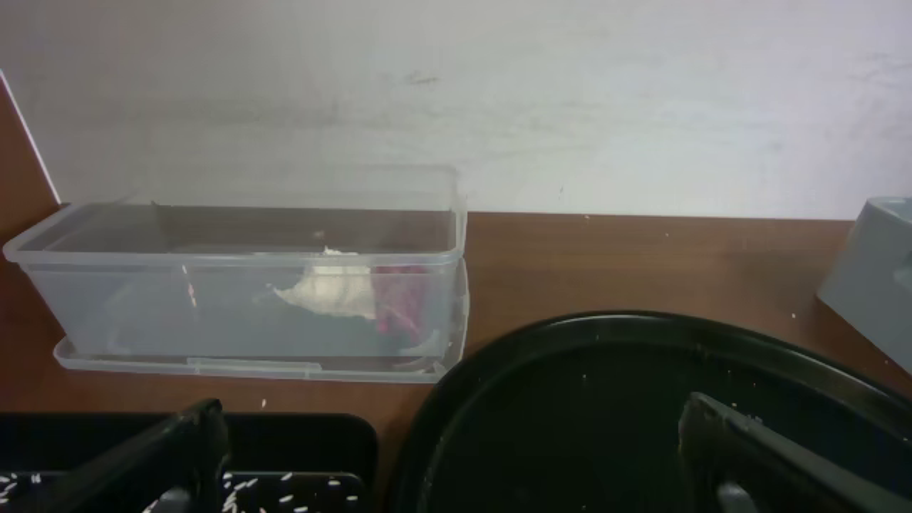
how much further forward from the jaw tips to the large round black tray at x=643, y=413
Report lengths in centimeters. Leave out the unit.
17.1

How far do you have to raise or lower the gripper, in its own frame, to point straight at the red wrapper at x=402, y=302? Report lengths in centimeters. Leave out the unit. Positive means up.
-9.8

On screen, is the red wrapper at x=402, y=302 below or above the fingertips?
above

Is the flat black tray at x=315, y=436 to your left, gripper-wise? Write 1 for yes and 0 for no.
1

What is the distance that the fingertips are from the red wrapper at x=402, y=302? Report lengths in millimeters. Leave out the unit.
231

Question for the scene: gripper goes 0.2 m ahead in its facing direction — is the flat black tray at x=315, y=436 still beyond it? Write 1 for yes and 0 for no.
0

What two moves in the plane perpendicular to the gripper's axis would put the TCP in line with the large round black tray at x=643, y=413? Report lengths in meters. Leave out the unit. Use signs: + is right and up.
[+0.131, -0.168]

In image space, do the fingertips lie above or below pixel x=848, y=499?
above

